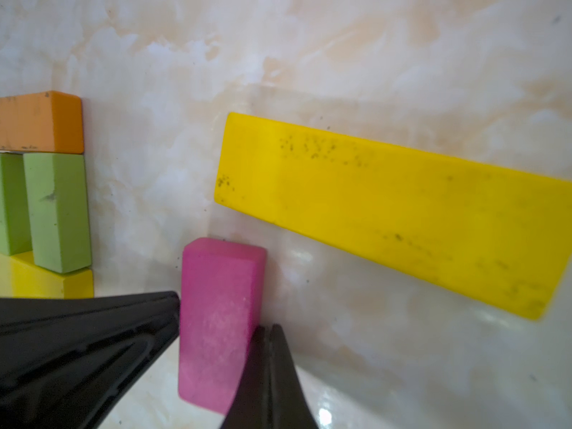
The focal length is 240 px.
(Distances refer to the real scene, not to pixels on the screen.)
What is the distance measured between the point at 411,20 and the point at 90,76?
5.91 inches

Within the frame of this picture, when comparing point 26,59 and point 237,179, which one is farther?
point 26,59

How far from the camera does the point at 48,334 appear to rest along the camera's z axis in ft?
0.21

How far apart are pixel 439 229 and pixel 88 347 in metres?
0.10

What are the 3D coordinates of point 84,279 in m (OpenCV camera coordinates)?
(-0.116, 0.035, 0.133)

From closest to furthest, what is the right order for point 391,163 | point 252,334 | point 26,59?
point 391,163
point 252,334
point 26,59

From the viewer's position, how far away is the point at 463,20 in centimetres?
6.9

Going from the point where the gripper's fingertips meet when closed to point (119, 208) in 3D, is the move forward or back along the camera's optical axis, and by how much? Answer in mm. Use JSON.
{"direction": "forward", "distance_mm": 28}

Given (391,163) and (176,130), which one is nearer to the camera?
(391,163)

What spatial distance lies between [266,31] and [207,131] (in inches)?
1.66

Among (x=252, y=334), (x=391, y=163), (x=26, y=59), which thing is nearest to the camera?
(x=391, y=163)

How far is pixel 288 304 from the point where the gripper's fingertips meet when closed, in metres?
0.02

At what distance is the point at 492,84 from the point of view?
0.07 m

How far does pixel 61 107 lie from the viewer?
0.375 ft

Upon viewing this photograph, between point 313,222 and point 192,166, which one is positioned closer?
point 313,222

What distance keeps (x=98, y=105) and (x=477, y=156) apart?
6.54 inches

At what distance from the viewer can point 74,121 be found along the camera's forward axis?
120mm

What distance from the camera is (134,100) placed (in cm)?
11.2

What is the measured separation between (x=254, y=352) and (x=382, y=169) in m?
0.07

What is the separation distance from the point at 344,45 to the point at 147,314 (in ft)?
0.36

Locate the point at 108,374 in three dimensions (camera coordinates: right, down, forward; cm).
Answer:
(-6.3, 5.3, 8.3)

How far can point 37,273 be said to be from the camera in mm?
131

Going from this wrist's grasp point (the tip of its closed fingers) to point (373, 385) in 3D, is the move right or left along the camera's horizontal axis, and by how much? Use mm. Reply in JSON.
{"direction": "right", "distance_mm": 36}

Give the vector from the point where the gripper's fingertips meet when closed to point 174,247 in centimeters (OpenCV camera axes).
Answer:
(-5.0, -3.3, 1.8)

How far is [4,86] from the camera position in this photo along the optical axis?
150 mm

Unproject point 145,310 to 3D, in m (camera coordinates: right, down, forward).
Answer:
(-0.050, 0.032, 0.083)

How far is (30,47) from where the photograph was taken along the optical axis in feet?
0.44
